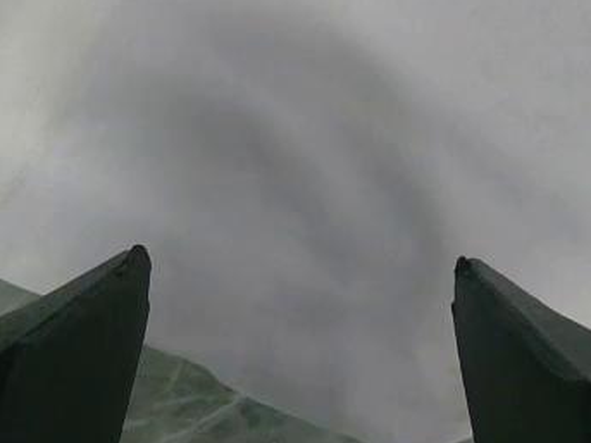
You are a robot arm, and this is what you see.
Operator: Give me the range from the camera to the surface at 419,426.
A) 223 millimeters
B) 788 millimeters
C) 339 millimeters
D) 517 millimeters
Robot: A
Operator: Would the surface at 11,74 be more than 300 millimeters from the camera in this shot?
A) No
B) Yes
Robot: A
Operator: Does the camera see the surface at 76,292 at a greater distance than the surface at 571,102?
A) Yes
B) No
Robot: B
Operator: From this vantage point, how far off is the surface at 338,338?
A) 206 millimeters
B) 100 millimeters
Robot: A
